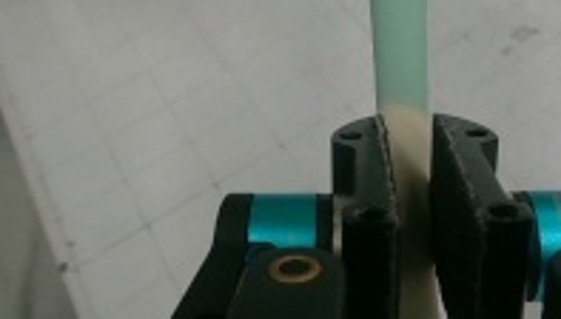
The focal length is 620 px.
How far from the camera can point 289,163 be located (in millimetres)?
191

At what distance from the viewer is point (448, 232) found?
0.303ft

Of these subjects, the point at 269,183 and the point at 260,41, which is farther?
the point at 260,41

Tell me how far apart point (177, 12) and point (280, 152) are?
3.22 inches

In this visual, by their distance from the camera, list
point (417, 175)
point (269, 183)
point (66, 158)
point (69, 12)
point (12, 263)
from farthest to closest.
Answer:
point (12, 263) > point (69, 12) > point (66, 158) > point (269, 183) > point (417, 175)

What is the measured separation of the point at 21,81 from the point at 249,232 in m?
0.18

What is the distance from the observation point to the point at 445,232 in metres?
0.09

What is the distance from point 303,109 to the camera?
20.2 cm

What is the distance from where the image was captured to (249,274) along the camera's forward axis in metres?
0.07

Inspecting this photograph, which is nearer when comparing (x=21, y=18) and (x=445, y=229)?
(x=445, y=229)

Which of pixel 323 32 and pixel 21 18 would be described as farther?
pixel 21 18

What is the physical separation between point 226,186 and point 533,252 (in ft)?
0.41

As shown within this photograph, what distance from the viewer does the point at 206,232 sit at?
18.5cm

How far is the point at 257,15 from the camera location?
231 millimetres

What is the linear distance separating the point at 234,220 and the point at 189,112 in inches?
5.04

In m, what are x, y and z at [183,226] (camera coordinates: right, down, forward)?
(-0.028, 0.020, 0.188)

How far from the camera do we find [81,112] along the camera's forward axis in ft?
0.73

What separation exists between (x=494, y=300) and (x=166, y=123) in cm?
15.3

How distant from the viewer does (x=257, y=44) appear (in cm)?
22.3

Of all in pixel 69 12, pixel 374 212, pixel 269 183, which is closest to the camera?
pixel 374 212

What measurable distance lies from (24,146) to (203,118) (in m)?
0.06

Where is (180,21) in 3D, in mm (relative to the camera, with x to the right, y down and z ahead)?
(-37, -52, 239)

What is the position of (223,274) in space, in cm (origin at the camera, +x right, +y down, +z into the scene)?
(-0.7, 1.5, 8.2)
